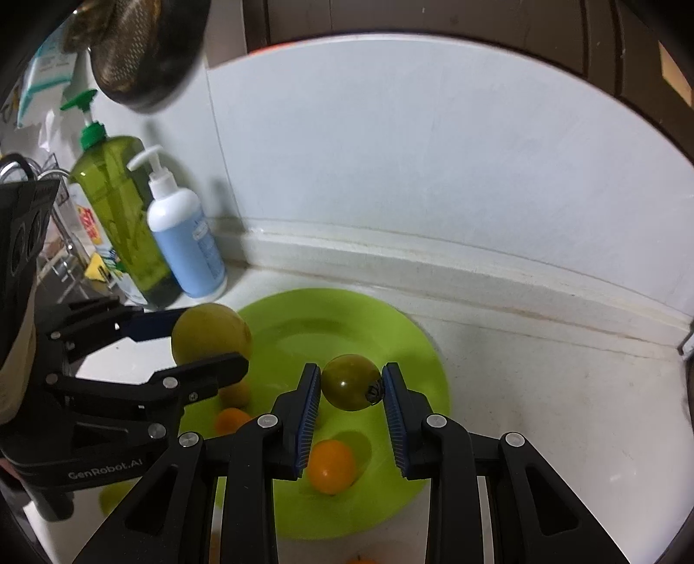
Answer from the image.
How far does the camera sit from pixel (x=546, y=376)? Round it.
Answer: around 0.20 m
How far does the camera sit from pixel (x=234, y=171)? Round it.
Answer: around 0.25 m
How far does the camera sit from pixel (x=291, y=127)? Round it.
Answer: around 0.20 m
